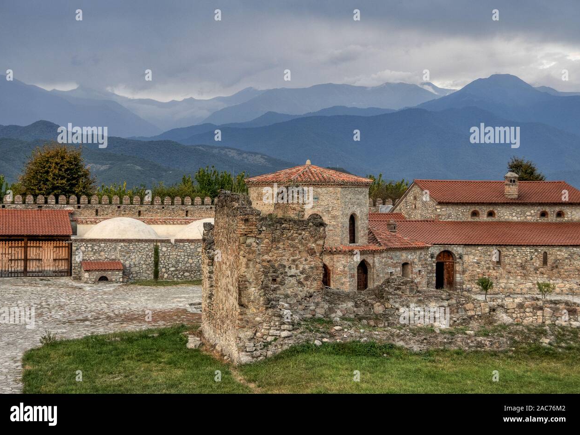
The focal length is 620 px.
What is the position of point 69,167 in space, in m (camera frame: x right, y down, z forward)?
(-17.47, -3.97, 49.10)

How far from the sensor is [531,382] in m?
11.7

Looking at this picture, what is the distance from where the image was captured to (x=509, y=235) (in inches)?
1462

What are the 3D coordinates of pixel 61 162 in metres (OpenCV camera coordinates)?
(-18.00, -4.33, 48.94)

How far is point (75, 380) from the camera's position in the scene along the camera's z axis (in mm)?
12813

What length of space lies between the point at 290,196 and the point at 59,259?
17463mm

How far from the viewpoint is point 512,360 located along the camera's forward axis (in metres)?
13.1

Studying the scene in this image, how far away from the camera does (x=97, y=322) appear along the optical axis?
20541 mm

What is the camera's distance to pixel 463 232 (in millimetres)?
37410

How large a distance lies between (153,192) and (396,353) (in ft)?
190

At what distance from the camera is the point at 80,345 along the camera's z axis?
1614cm

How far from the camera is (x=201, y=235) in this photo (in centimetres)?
3611

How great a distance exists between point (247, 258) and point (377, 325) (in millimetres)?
3535

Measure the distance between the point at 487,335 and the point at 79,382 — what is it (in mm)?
8832

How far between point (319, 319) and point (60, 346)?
704 centimetres

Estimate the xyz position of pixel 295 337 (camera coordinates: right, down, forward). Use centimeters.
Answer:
(12, 262, 1362)

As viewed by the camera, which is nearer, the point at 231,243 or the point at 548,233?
the point at 231,243

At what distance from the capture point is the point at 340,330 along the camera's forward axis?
1390 cm

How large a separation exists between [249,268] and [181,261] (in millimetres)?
20959
